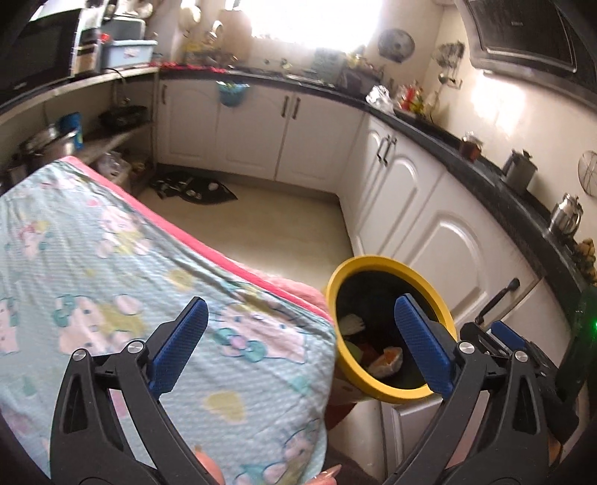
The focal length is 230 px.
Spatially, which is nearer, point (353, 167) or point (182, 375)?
point (182, 375)

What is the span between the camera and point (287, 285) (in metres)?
0.286

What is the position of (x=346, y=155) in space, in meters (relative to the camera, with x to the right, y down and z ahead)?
(0.295, -0.503, 1.333)

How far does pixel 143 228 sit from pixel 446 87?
6.064ft

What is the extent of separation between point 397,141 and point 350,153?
0.550m

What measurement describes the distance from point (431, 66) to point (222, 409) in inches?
86.86

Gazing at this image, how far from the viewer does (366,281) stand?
42.7 cm

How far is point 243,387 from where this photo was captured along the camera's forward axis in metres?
0.172

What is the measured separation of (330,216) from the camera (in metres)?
1.476

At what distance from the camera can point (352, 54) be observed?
129.4 cm

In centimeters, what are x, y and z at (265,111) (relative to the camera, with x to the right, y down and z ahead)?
(-18.4, -71.4, 115.6)

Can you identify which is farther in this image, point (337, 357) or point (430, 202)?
point (430, 202)

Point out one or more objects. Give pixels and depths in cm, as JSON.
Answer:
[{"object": "floor", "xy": [284, 231], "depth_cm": 126.8}]

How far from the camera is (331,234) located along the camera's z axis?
1.329m

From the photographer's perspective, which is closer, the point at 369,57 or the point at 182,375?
the point at 182,375

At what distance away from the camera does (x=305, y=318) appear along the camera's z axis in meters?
0.242

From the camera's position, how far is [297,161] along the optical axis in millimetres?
1374

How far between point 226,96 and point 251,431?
1.308 m
